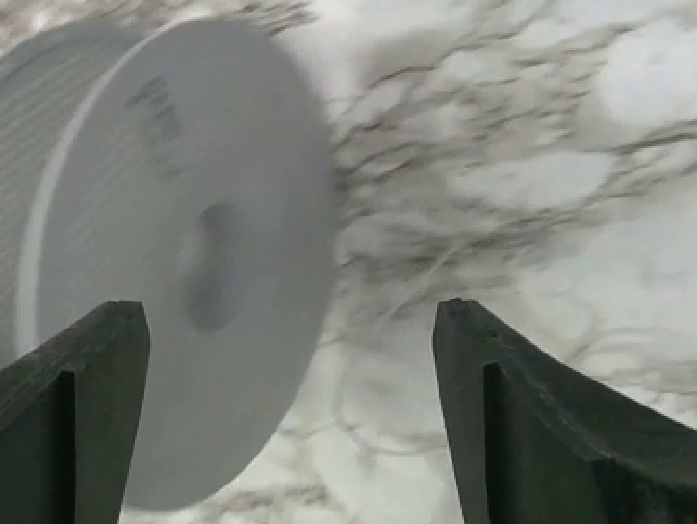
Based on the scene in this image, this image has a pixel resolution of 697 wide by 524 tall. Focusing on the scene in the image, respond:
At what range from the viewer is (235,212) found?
0.32 m

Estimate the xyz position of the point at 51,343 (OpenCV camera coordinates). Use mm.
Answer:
(-46, 12, 115)

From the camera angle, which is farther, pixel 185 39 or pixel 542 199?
pixel 542 199

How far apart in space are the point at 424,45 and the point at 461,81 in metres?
0.03

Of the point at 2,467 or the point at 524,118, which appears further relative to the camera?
the point at 524,118

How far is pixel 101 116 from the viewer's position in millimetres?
238

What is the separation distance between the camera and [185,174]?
279mm

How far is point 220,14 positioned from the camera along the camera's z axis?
40.7 centimetres

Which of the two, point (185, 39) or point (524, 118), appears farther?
point (524, 118)

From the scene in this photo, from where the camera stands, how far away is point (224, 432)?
33.0cm

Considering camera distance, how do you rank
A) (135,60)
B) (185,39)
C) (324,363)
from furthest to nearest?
(324,363), (185,39), (135,60)

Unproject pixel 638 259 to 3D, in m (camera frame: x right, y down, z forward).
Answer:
(0.127, -0.002, 0.335)

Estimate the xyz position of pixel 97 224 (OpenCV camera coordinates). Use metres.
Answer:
(-0.082, -0.012, 0.244)

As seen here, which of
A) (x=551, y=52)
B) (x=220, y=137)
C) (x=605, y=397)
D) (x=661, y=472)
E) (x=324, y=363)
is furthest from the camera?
(x=324, y=363)

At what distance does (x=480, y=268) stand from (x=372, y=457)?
12.5 centimetres

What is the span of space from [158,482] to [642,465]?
255mm

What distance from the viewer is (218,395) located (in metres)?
0.32

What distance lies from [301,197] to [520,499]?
0.28 meters

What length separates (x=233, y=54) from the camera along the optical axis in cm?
29.5

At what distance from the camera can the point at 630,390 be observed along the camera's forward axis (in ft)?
1.14

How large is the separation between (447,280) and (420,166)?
0.06m

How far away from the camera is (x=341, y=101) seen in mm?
384

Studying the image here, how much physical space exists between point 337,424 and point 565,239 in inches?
6.47
